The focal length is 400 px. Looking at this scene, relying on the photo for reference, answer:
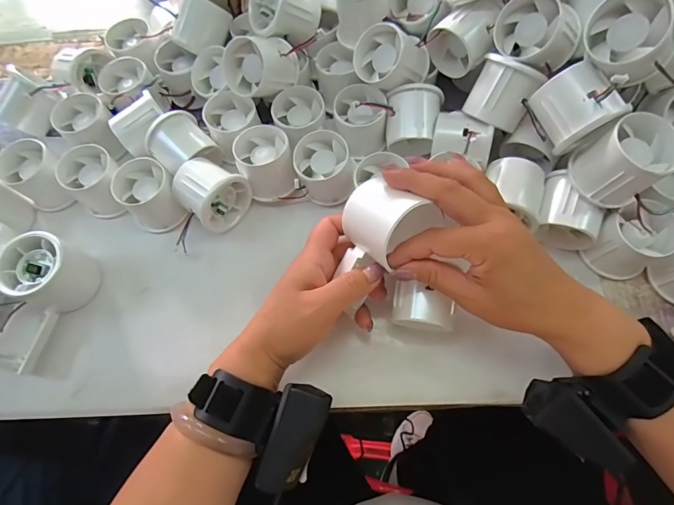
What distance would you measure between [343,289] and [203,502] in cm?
16.9

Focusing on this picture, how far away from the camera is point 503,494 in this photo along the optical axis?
45.6cm

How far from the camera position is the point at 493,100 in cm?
34.2

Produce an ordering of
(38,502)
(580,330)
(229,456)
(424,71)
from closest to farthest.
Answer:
(580,330)
(229,456)
(424,71)
(38,502)

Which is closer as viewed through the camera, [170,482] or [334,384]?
[170,482]

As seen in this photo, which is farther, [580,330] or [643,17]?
[643,17]

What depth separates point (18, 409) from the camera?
1.096 ft

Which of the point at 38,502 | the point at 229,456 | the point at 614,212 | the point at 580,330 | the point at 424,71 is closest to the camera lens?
the point at 580,330

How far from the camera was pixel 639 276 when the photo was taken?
0.356 meters

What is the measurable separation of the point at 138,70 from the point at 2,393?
0.334 m

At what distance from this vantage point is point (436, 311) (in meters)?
0.310

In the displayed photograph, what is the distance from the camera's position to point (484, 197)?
274 millimetres

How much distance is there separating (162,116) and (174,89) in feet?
0.213

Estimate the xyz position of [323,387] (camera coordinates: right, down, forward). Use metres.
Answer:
(-0.012, 0.114, 0.334)

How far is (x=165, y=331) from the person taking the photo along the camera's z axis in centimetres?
35.4

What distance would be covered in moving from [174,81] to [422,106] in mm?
261

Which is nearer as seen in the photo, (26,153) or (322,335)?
(322,335)

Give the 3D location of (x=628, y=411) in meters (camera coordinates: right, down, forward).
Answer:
(0.187, 0.102, 0.258)

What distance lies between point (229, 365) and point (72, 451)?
51.8 cm

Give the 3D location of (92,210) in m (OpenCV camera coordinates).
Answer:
(-0.250, -0.043, 0.403)

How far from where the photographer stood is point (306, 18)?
382 millimetres

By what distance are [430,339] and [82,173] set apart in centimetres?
36.3

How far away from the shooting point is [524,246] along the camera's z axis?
0.813 feet
